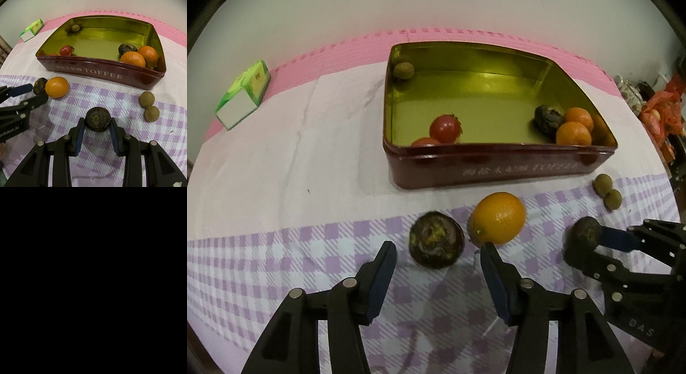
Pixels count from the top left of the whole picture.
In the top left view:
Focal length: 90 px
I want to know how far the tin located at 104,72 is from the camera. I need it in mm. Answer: I'd estimate 128 millimetres.
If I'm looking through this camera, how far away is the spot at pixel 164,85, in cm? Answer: Somewhere near 12.8 centimetres.
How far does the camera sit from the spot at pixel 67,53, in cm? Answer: 17.1 centimetres or so.
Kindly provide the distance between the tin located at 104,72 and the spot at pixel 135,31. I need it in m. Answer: It's about 0.182 metres.
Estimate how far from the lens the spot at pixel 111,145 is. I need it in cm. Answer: The spot at pixel 111,145 sits about 11.1 centimetres away.
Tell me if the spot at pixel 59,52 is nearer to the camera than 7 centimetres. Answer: No
